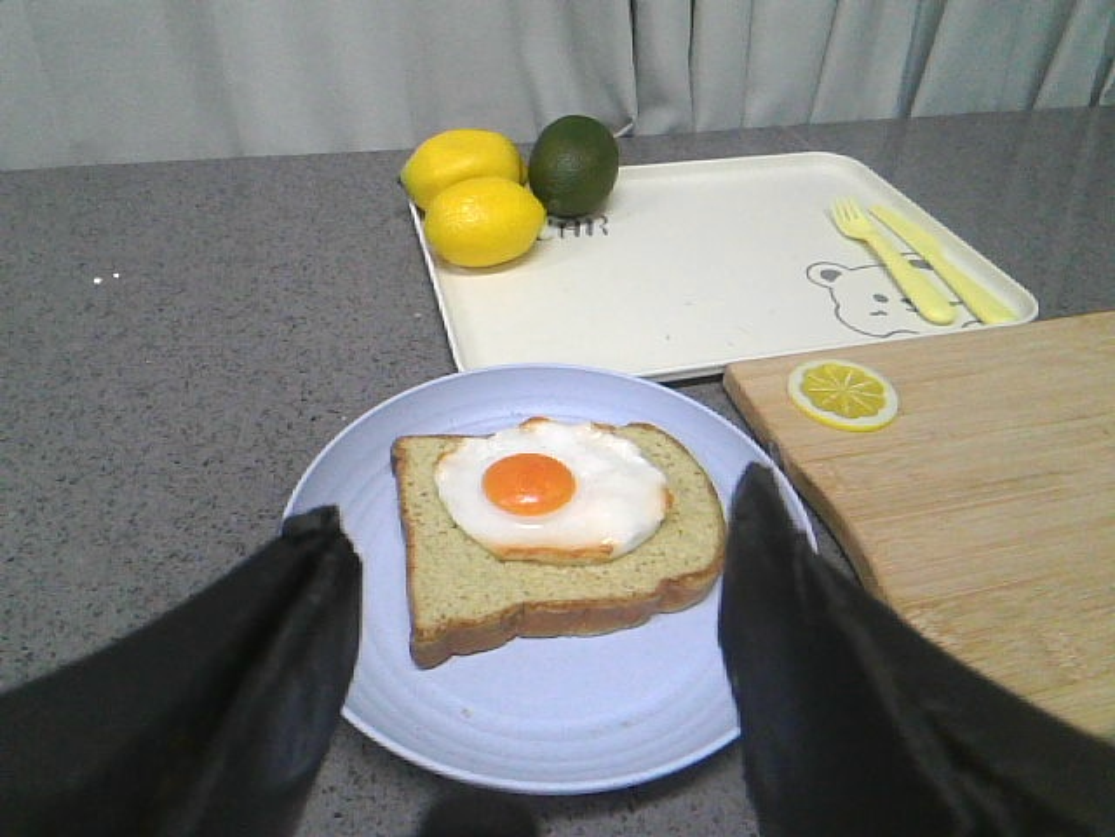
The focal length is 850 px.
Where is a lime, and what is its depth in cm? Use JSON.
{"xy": [575, 156], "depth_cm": 60.7}
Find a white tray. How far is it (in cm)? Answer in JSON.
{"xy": [715, 262], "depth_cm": 60.2}
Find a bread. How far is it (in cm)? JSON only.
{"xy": [474, 600], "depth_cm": 34.1}
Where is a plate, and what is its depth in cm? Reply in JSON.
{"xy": [567, 714], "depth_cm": 32.8}
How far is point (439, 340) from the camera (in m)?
0.52
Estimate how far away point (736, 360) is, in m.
0.51
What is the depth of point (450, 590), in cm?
34.4
